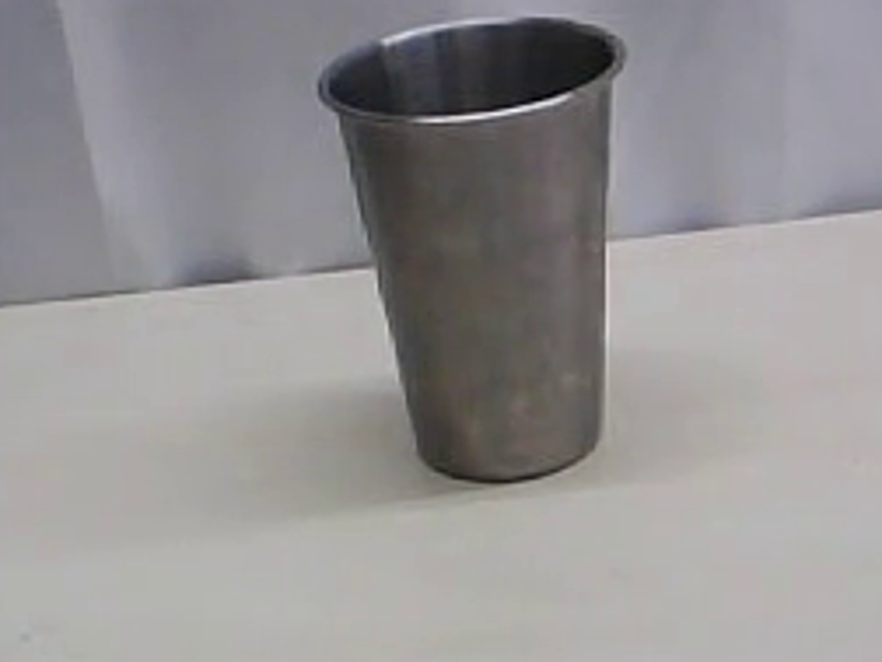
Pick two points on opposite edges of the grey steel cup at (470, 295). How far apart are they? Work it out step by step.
Real size ≈ 14.2 cm
Endpoints: (470, 22), (470, 478)
Apparent size = 478 − 22 = 456 px
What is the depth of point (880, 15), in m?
0.651
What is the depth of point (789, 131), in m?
0.672
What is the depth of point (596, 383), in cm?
53.4
